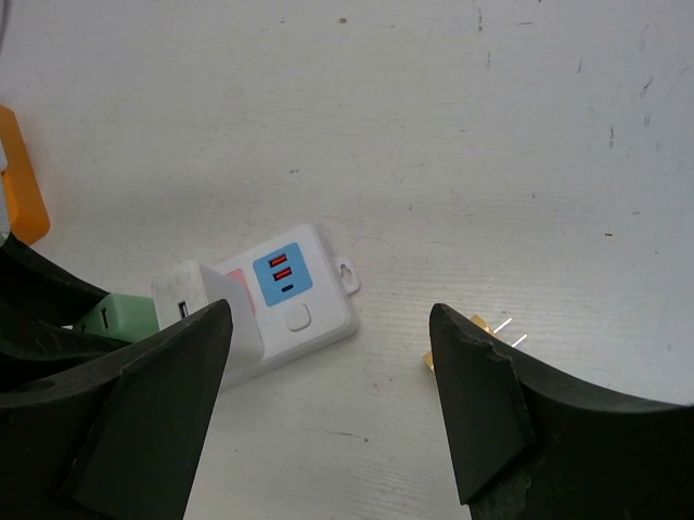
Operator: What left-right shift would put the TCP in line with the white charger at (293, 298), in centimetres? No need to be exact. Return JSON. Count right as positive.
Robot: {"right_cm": -3}
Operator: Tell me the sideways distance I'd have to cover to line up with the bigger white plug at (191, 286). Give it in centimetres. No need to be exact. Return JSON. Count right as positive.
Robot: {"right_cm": -8}
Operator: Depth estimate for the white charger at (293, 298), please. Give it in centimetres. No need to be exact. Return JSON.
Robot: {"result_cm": 27}
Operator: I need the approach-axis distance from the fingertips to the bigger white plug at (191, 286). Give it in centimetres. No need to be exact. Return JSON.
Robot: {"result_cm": 5}
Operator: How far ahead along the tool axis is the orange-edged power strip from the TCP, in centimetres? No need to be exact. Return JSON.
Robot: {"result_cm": 17}
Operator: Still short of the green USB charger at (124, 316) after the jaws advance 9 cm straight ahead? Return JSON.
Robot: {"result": false}
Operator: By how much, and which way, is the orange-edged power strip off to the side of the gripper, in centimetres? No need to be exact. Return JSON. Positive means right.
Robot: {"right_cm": -26}
